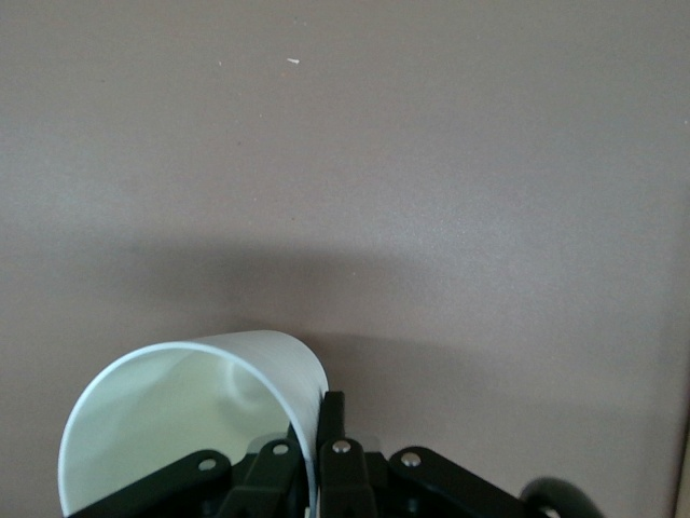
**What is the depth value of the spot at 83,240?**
The spot at 83,240 sits 21.7 cm from the camera.

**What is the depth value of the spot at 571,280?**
The spot at 571,280 sits 20.4 cm from the camera.

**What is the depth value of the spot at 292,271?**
The spot at 292,271 sits 21.1 cm from the camera.

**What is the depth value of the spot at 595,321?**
The spot at 595,321 sits 20.3 cm from the camera.

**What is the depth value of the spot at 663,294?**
The spot at 663,294 sits 20.2 cm from the camera.

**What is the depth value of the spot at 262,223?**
The spot at 262,223 sits 21.2 cm from the camera.

